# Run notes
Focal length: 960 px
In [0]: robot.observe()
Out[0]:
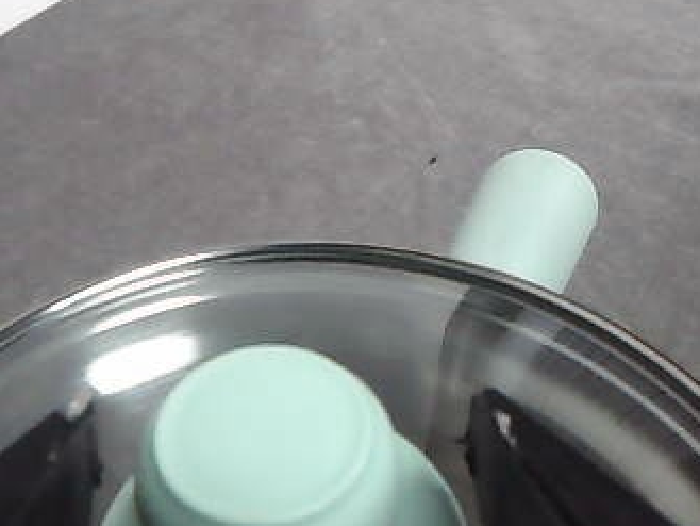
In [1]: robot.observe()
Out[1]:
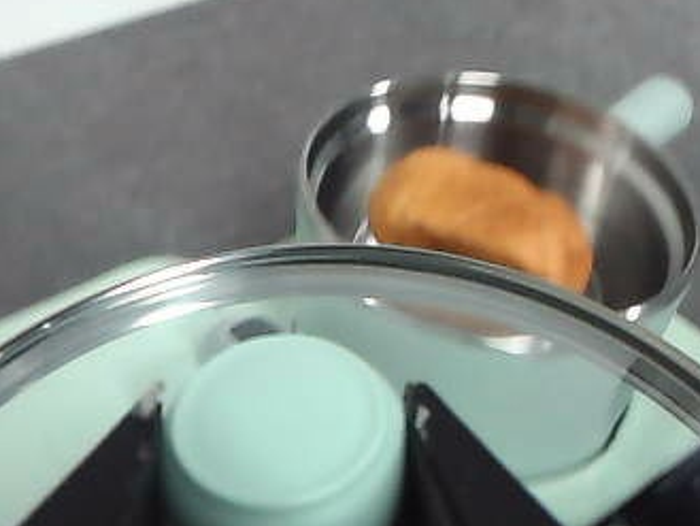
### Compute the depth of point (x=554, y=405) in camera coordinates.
About 36 centimeters.

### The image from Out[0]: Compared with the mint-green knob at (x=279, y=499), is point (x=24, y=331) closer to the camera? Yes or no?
No.

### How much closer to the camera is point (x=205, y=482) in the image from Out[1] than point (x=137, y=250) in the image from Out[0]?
31 centimeters.

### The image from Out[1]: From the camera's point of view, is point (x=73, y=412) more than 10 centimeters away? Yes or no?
Yes.

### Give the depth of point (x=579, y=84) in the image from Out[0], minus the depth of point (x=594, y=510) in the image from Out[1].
12 centimeters.

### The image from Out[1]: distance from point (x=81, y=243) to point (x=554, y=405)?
About 30 centimeters.

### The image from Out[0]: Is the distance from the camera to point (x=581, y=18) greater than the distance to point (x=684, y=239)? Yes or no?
Yes.

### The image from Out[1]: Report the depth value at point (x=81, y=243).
About 55 centimeters.

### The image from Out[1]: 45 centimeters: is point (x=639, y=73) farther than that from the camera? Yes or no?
Yes.

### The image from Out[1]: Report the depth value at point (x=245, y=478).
About 11 centimeters.

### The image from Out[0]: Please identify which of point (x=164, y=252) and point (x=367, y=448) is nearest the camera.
Point (x=367, y=448).

